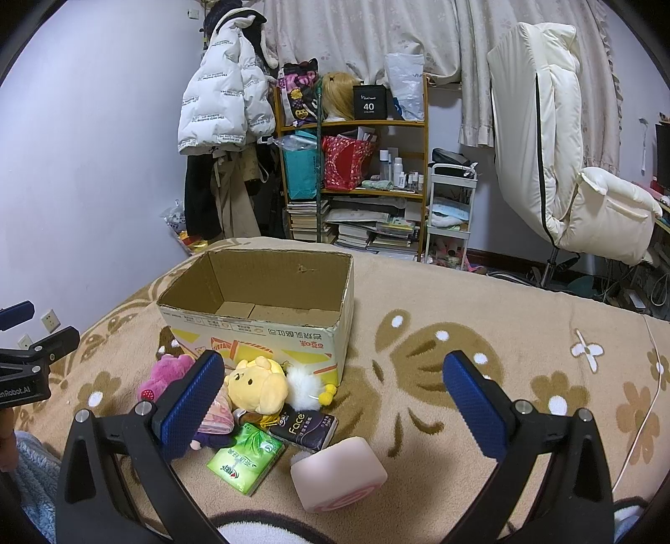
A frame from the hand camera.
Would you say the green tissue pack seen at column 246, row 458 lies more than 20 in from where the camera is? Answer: no
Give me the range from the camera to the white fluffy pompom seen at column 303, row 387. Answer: 10.4 in
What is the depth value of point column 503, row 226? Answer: 45.8 in
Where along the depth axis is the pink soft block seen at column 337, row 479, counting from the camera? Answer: 6.6 in
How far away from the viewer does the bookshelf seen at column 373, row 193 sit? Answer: 43.5 in
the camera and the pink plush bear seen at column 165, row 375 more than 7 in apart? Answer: yes
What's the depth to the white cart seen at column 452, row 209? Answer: 40.8 in
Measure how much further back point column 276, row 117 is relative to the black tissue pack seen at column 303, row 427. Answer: 30.8 in
